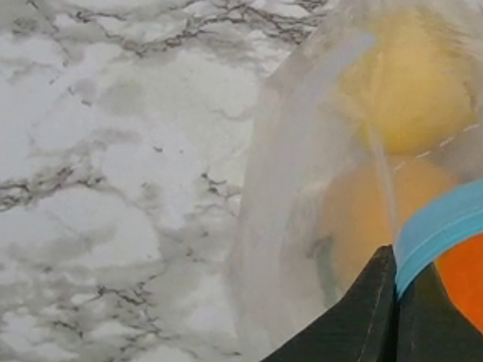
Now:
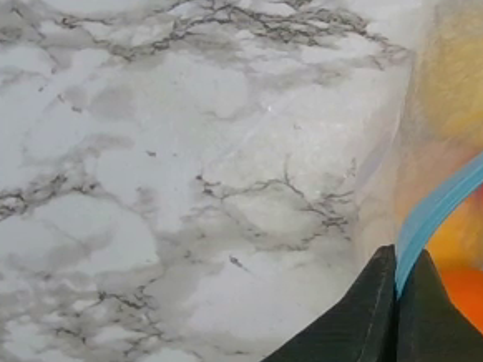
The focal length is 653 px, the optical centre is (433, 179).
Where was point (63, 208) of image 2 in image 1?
[68, 201]
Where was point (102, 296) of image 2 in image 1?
[101, 290]
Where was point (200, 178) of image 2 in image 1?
[205, 176]
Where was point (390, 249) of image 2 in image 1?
on the gripper
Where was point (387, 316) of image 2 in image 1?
on the gripper
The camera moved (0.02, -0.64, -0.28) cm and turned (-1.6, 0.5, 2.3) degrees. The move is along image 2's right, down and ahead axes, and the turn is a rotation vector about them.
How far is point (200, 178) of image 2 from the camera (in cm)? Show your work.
In image 1: (205, 176)
Lens distortion: small
Corrected for the turn = (205, 176) rotated by (1.6, -0.5, -2.3) degrees = (198, 167)
Disparity in y = 167 − 178 = -11 px
Pixels from centre = 167 − 179 = -12 px
Depth = (focal length × move down − pixels from centre × move ahead) / disparity = (653 × (-0.64) − (-12) × (-0.28)) / (-11) = (-417.92 − 3.36) / (-11) = -421.28 / (-11) = 38.3 cm
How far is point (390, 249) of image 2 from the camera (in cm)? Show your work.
In image 1: it moves with the camera, so can't triangulate
Depth ≈ 14.4 cm
